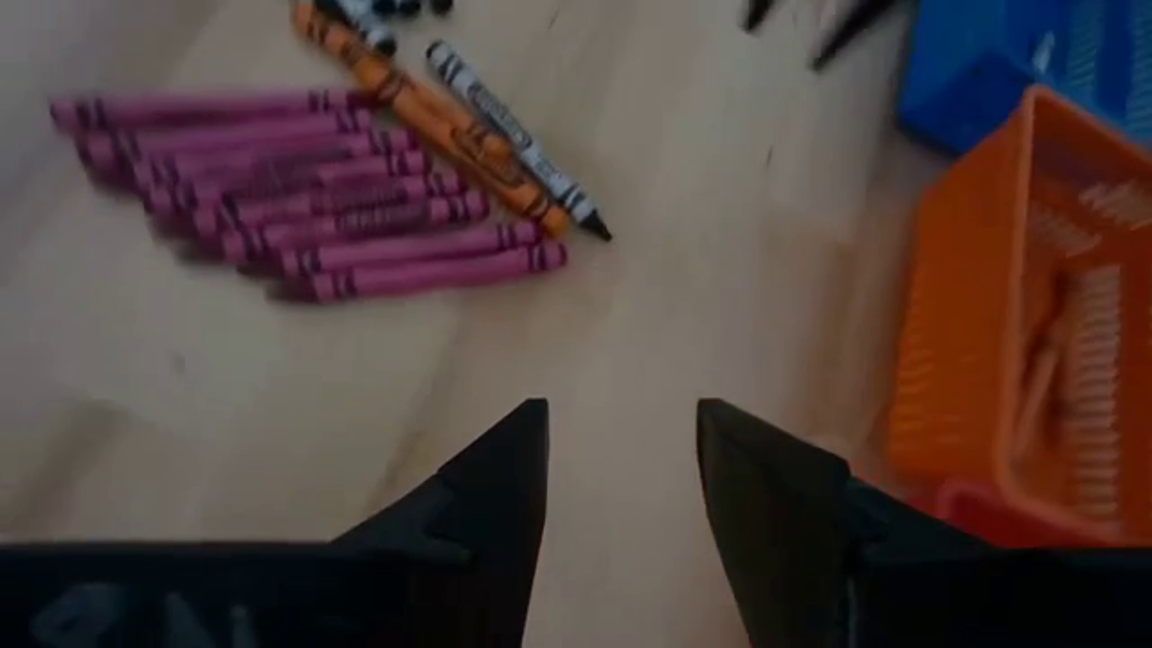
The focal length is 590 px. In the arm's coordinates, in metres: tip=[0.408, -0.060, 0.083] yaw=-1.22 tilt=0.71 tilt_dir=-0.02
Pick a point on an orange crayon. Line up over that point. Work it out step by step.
Orange crayon: pixel (461, 135)
Spot straight below the gripper: (536, 465)
Gap right in the picture ≈ -0.031 m
Gap up in the picture ≈ 0.105 m
Picture right, in the arm's axes = (cos(yaw), sin(yaw)) = (cos(-1.22), sin(-1.22)) = (0.344, -0.939)
Picture up, in the arm's axes = (-sin(yaw), cos(yaw)) = (0.939, 0.344)
Move = gap right × picture right + gap up × picture up = -0.031 × (0.344, -0.939) + 0.105 × (0.939, 0.344) = (0.088, 0.065) m
New position = tip + move = (0.408, -0.060) + (0.088, 0.065) = (0.496, 0.005) m
Length of the move = √(0.088² + 0.065²) = 0.109 m
Lined up already (within 0.02 m)? 0.109 ≥ 0.02, so no
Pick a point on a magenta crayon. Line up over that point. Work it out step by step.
Magenta crayon: pixel (362, 281)
Spot straight below the gripper: (536, 465)
Gap right in the picture ≈ -0.057 m
Gap up in the picture ≈ 0.053 m
Picture right, in the arm's axes = (cos(yaw), sin(yaw)) = (cos(-1.22), sin(-1.22)) = (0.344, -0.939)
Picture up, in the arm's axes = (-sin(yaw), cos(yaw)) = (0.939, 0.344)
Move = gap right × picture right + gap up × picture up = -0.057 × (0.344, -0.939) + 0.053 × (0.939, 0.344) = (0.030, 0.072) m
New position = tip + move = (0.408, -0.060) + (0.030, 0.072) = (0.438, 0.012) m
Length of the move = √(0.030² + 0.072²) = 0.078 m
Lined up already (within 0.02 m)? 0.078 ≥ 0.02, so no
